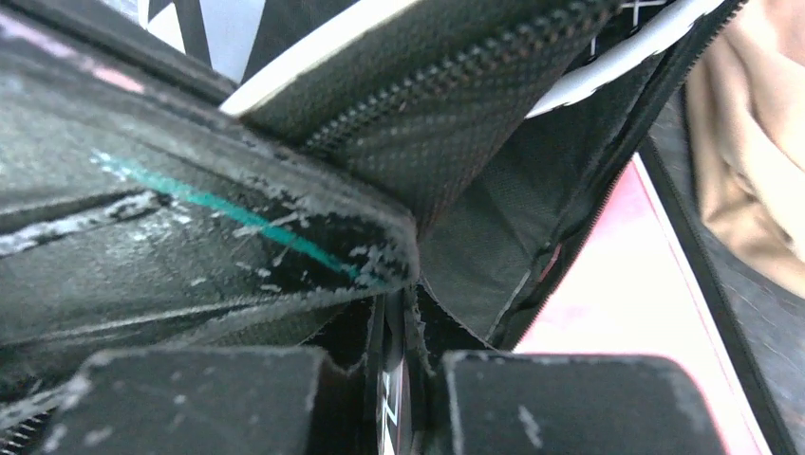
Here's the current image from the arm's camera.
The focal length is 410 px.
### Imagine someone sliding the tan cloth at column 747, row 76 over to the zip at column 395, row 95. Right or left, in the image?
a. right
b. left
b.

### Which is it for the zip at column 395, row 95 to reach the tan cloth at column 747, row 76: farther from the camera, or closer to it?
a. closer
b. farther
b.

